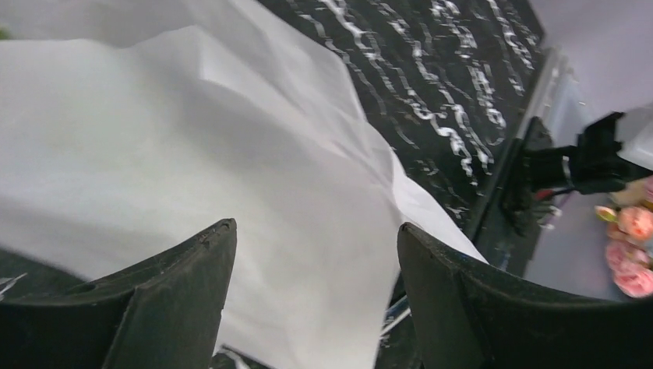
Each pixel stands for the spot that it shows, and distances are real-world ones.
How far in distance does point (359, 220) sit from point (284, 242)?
0.09m

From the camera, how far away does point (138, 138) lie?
0.773ft

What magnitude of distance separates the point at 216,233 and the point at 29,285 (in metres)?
0.16

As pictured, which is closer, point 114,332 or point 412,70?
point 114,332

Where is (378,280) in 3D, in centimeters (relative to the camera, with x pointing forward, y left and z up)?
(34.4, -5.3, -9.8)

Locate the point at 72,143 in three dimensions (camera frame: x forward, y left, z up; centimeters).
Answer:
(21.3, 16.5, 2.7)

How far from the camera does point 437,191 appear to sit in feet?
1.36

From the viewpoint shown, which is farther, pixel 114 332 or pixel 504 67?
pixel 504 67

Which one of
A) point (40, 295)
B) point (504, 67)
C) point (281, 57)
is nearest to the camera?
point (40, 295)

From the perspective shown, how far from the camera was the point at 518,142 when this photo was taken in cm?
53.9

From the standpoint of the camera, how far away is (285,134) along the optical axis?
0.30 m

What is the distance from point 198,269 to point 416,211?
0.32m

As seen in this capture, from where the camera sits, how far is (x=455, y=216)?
429 millimetres

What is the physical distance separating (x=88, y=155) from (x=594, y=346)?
10.34 inches

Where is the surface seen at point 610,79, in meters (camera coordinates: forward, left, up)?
(0.648, -0.544, 0.202)

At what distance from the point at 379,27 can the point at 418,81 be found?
81mm

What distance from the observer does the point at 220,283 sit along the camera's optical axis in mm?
124

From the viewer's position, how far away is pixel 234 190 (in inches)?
10.67

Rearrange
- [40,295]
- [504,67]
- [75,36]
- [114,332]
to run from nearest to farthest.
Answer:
[114,332] < [40,295] < [75,36] < [504,67]

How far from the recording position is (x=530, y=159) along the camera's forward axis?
0.52 meters

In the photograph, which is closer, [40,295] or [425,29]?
[40,295]

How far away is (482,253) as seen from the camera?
45.6 centimetres

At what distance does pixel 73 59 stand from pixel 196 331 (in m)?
0.22
